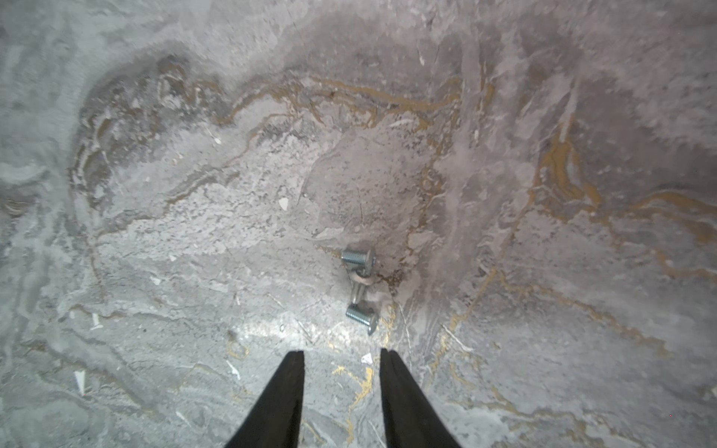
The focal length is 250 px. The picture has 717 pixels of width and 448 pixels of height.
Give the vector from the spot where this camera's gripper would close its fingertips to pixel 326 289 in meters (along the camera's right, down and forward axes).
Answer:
(-0.010, -0.017, 0.035)

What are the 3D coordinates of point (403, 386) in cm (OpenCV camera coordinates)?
(1.7, 4.5, 7.2)

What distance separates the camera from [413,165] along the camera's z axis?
0.11m

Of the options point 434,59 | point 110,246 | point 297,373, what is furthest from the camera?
point 110,246

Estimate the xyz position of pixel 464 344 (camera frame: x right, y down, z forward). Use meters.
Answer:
(0.058, 0.055, 0.120)

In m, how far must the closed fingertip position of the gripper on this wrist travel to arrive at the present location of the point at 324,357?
0.05

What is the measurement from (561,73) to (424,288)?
9.9 centimetres

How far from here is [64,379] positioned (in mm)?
177

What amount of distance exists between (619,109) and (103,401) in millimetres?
324

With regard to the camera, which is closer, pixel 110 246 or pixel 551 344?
pixel 551 344

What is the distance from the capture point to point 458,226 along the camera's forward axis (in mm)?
114

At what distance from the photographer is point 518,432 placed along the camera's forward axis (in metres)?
0.12

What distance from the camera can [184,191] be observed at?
0.454 ft

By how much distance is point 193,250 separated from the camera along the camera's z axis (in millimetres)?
143

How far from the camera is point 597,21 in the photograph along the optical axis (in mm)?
94

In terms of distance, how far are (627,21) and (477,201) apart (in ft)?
0.26

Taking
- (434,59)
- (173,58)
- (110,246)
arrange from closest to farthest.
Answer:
(434,59) < (173,58) < (110,246)

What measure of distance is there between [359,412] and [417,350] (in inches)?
1.88

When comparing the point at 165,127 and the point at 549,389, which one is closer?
the point at 549,389

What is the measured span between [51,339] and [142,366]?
77 mm

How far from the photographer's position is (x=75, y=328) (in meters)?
0.17

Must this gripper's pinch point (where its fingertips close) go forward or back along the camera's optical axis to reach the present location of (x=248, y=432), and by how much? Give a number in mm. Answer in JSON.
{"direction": "back", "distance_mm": 36}

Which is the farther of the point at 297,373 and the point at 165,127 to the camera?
the point at 165,127

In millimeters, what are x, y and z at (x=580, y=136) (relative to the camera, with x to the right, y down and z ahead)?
(95, -32, 100)

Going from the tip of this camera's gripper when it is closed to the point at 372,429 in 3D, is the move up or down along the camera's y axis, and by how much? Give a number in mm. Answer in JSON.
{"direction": "down", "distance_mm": 55}

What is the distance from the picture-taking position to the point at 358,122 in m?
0.12

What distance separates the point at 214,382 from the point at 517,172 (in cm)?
19.4
